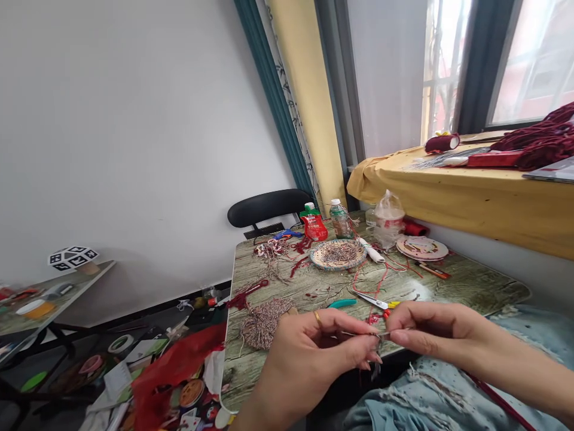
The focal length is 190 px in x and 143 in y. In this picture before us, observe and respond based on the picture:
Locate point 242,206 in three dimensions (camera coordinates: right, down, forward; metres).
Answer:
(-0.226, -0.061, 0.991)

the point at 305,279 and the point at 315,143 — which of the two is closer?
the point at 305,279

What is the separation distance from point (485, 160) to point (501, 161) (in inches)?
1.20

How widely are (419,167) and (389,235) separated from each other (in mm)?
299

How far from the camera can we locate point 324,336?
0.18 meters

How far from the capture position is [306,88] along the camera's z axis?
0.65 m

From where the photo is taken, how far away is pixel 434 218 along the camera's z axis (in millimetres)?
548

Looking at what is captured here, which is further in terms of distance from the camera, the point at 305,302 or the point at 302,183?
the point at 302,183

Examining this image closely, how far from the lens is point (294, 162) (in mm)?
992

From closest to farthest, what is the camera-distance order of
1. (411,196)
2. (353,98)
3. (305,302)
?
(305,302)
(411,196)
(353,98)

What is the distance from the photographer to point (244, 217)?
1012 mm

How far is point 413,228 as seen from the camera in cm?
63.8

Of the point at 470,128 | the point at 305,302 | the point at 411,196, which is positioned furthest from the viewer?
the point at 470,128

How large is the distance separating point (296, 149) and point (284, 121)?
0.16 m

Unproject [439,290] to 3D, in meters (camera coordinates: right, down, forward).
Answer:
(0.372, 0.244, 0.437)

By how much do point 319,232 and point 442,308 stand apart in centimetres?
60.9

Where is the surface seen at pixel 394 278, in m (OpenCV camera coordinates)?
(0.297, 0.232, 0.500)

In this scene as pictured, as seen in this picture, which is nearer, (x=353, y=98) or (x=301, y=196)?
(x=353, y=98)

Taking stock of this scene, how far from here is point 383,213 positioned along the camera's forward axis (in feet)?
2.03

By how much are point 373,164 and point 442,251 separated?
0.46m

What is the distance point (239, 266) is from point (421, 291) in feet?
1.95

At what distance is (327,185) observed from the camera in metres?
0.87

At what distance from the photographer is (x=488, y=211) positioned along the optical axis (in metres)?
0.40
